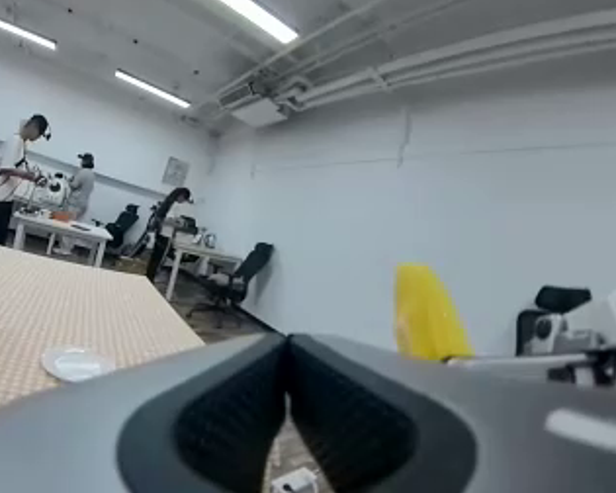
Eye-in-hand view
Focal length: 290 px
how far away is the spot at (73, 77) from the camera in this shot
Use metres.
3.5 m

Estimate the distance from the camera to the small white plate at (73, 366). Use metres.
0.5 m

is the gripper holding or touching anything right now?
no, there's nothing between the gripper's fingers.

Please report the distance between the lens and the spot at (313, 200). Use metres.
3.4 m

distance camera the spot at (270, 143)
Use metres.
4.2 m

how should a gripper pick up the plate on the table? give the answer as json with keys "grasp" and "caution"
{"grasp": "pinch it by the rim", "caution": "grip gently and keep it level"}

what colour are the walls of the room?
white

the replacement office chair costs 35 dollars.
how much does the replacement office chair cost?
it costs 35 dollars.

